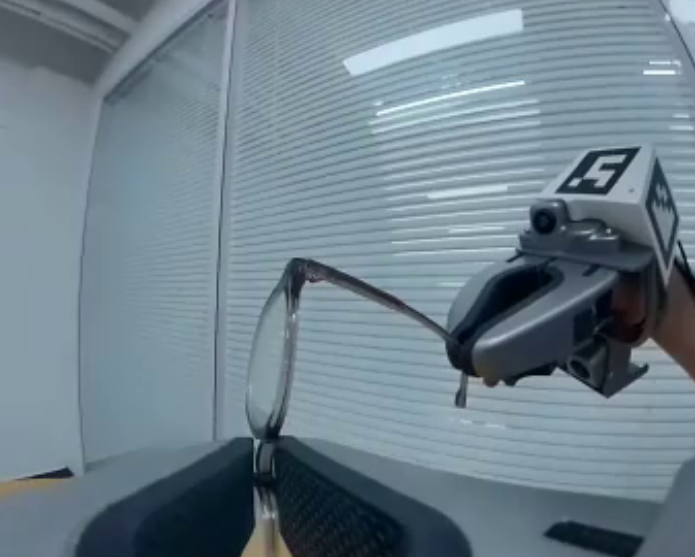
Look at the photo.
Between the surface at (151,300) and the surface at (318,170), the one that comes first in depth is the surface at (318,170).
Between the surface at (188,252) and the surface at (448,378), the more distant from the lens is the surface at (188,252).
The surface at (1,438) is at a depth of 34 inches.
